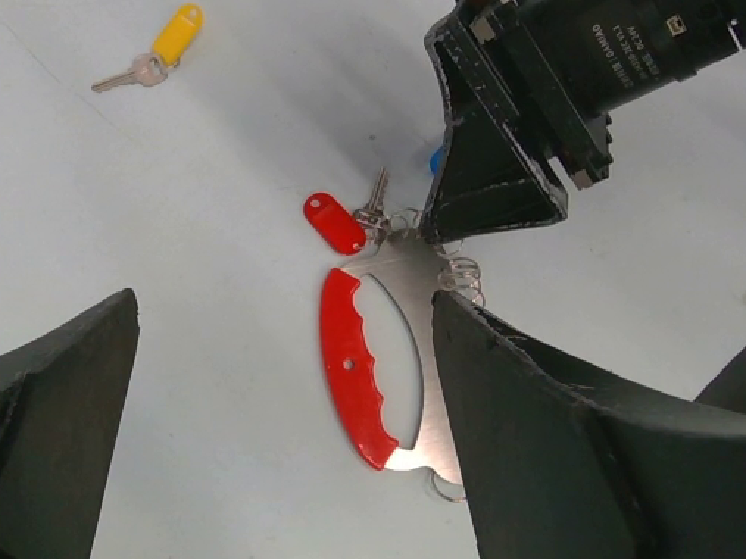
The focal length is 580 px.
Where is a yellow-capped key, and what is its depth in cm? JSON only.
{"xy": [171, 44], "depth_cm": 40.0}
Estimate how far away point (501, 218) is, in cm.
27.5
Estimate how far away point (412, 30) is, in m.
0.420
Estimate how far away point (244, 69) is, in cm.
40.6
